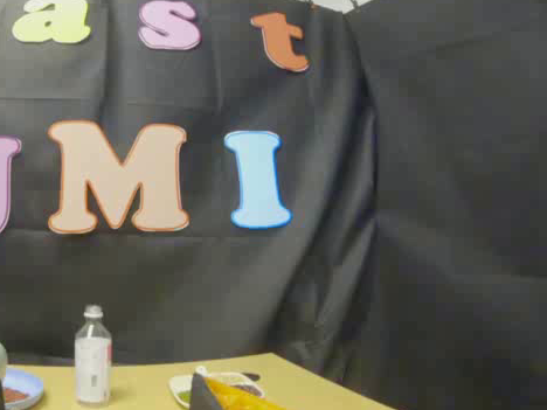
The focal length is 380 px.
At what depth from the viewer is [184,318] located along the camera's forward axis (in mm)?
999

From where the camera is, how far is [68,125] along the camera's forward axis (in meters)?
0.91

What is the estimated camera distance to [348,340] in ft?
4.17

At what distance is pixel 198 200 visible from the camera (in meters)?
1.09

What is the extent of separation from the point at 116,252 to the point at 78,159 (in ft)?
1.02

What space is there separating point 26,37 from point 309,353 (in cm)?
142.0

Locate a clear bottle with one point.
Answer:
(94, 356)

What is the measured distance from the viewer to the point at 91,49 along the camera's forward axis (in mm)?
984

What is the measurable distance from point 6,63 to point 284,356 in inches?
51.83

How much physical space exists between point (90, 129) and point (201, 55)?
50.8 centimetres

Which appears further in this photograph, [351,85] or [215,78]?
[351,85]

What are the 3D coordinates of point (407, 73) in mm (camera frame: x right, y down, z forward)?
(577, -565, 1352)

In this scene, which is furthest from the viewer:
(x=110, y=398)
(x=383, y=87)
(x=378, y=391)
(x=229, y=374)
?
(x=383, y=87)

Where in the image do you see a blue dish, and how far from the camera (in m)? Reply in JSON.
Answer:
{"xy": [26, 384], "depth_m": 0.510}

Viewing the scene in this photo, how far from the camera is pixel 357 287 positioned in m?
1.31

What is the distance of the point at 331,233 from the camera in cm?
131.0

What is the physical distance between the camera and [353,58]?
1541 mm

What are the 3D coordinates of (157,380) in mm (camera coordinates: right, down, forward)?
(-216, 425, 704)

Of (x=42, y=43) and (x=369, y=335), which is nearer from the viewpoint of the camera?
(x=42, y=43)
